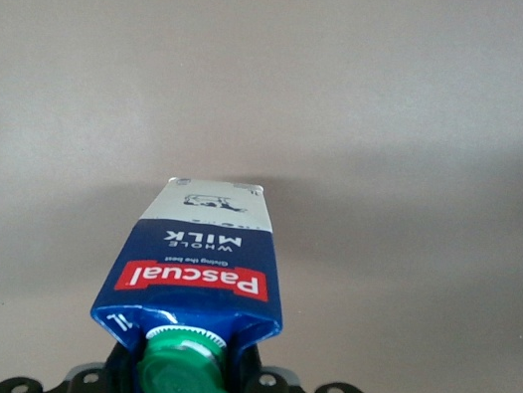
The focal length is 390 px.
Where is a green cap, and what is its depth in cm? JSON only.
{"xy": [180, 366], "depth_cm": 12.5}
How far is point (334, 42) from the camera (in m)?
0.404
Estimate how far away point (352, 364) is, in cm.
46.6
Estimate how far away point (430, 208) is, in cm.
43.4
